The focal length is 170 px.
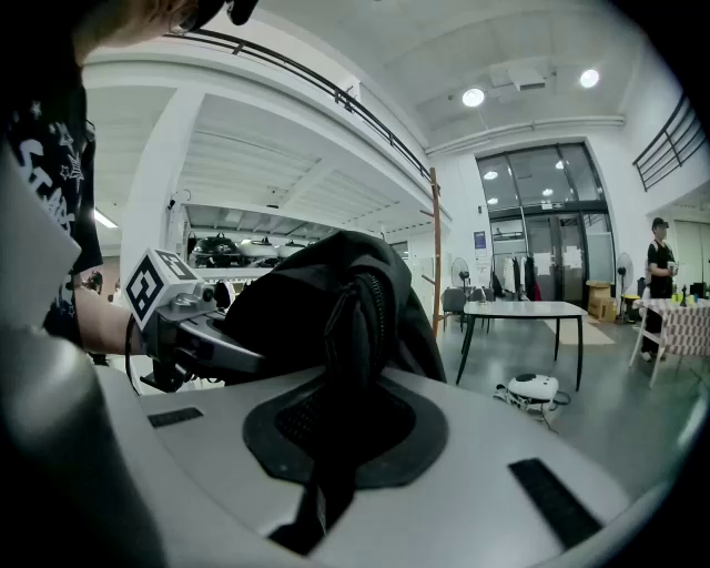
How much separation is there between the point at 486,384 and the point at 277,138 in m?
3.360

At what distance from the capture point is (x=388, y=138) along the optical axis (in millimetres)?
2530

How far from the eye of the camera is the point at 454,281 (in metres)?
3.711

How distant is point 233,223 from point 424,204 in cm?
311.2

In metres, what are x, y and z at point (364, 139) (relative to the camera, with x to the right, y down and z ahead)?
(0.101, -1.746, 1.698)

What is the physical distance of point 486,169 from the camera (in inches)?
146.49

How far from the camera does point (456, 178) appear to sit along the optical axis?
4115mm

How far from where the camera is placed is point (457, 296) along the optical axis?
274.8 centimetres

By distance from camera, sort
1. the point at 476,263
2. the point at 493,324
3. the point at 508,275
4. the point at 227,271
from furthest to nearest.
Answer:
1. the point at 476,263
2. the point at 508,275
3. the point at 493,324
4. the point at 227,271

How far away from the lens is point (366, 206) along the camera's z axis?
3.655 metres

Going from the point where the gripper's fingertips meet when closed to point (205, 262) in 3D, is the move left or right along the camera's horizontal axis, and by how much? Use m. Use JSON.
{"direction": "left", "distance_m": 0.933}

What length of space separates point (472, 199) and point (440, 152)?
1811mm

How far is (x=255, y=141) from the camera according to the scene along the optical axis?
4.654ft

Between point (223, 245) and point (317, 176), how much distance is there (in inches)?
66.78

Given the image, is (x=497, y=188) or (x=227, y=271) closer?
(x=227, y=271)

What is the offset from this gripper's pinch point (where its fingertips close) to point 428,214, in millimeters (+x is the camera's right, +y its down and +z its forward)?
(447, -456, 824)

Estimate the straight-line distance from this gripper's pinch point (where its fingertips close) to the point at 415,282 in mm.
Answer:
4948

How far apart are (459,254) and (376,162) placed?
3.731 m

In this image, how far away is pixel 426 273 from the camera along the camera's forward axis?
14.889ft

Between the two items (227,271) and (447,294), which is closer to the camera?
(227,271)

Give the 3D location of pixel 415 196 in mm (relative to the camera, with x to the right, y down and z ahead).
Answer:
(1041, -1481, 2676)

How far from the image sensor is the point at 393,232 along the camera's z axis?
572.6 centimetres

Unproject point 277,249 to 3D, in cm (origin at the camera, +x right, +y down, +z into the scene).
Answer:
(-65.6, -26.9, 131.8)

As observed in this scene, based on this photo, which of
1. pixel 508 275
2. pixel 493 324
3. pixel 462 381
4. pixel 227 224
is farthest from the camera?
pixel 508 275

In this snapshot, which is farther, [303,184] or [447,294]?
[447,294]

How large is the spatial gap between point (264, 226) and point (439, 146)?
216.49 inches

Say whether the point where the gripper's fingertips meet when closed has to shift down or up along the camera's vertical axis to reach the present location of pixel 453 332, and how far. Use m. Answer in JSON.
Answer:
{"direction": "down", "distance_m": 0.934}
